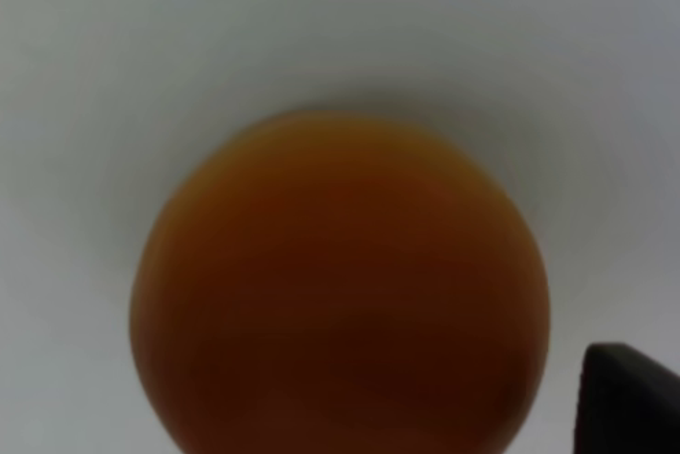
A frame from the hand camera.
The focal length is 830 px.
The gripper is lined up with the peach seen at x=341, y=307 once it moves 0.6 in to the right and 0.1 in up.
In the pointing direction, the distance still to close between the jaws and the peach seen at x=341, y=307 is 0.7 in.
